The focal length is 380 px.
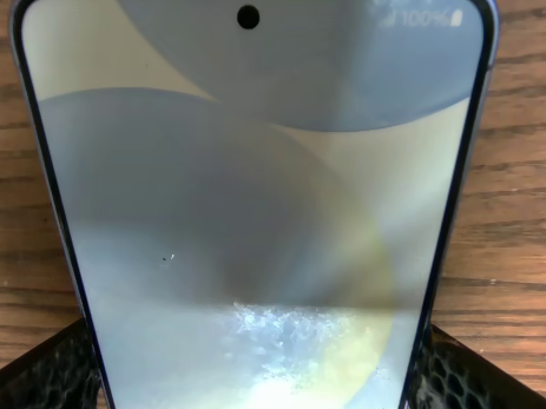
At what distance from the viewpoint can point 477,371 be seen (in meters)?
0.069

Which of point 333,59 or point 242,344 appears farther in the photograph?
point 242,344

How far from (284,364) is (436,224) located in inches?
1.78

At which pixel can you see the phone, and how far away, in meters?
(250, 206), 0.071 meters

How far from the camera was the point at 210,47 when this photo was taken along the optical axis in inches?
2.38

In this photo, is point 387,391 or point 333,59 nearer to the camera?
point 333,59

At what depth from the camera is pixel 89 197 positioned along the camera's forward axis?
7.1cm

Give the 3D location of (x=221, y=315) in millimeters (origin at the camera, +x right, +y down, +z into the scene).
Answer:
(-11, 23, 81)

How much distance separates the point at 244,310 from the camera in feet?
0.263

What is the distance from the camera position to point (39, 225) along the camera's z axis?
0.267ft

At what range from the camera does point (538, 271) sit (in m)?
0.088

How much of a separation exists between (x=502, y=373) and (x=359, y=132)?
50 millimetres

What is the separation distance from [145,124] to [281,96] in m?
0.024

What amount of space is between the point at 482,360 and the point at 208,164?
0.210 feet

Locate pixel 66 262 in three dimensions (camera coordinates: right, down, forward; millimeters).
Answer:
(-47, 13, 86)

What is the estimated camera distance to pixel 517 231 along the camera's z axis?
0.084 meters

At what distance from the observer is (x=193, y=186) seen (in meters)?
0.069
